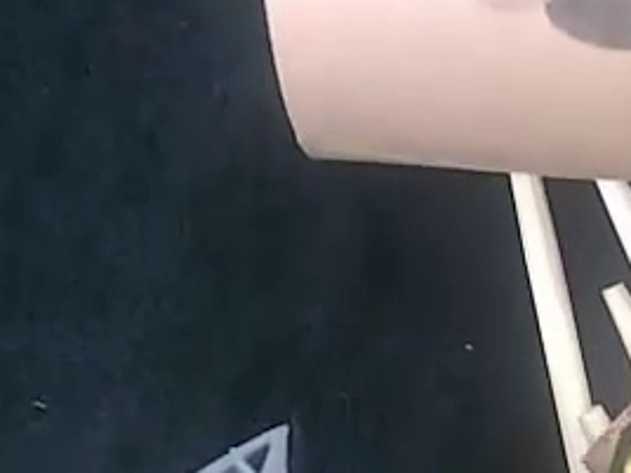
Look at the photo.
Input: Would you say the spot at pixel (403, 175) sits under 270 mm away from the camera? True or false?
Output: True.
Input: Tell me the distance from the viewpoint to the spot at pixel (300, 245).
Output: 176 mm.
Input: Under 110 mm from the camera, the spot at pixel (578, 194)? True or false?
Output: False.
